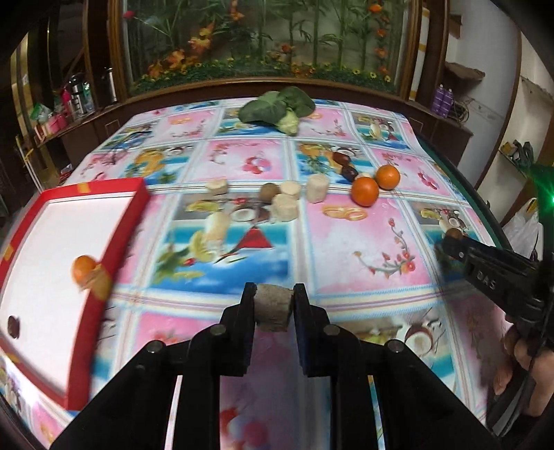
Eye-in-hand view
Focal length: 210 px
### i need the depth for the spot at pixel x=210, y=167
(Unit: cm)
The depth of the spot at pixel x=210, y=167 is 27.7cm.

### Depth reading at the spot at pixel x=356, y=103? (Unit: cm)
By my estimate, the spot at pixel x=356, y=103 is 100.6cm from the camera.

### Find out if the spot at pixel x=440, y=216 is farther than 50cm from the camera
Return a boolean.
false

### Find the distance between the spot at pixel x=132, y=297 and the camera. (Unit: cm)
The spot at pixel x=132, y=297 sits 15.1cm from the camera.

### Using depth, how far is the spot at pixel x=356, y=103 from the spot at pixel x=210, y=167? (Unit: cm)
The 3D distance between the spot at pixel x=356, y=103 and the spot at pixel x=210, y=167 comes to 113.7cm.

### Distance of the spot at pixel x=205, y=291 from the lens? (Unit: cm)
Along the camera's viewing axis, the spot at pixel x=205, y=291 is 16.1cm out.

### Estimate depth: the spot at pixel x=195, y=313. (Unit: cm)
The depth of the spot at pixel x=195, y=313 is 14.8cm.

